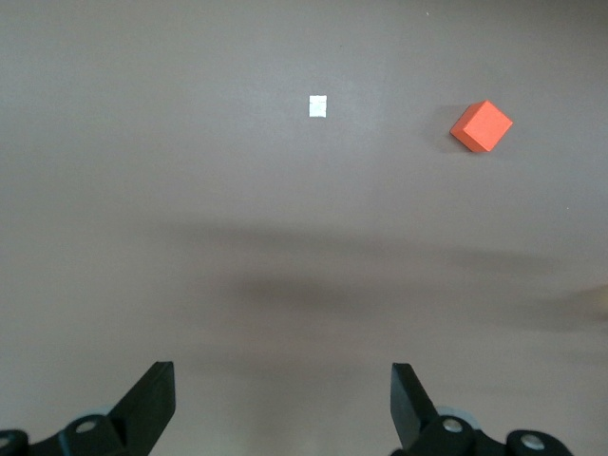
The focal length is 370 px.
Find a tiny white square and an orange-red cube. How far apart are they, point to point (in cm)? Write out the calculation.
Tiny white square: at (317, 108), depth: about 52.6 cm
Orange-red cube: at (482, 125), depth: about 48.8 cm
Offset in the image plane: about 22.1 cm
Depth offset = 52.6 - 48.8 = 3.8 cm
Distance = sqrt(offset in the image plane^2 + depth offset^2) = sqrt(22.1^2 + 3.8^2) = 22.4 cm
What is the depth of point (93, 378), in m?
0.61
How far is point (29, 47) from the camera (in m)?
0.50
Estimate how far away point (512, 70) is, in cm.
51.9
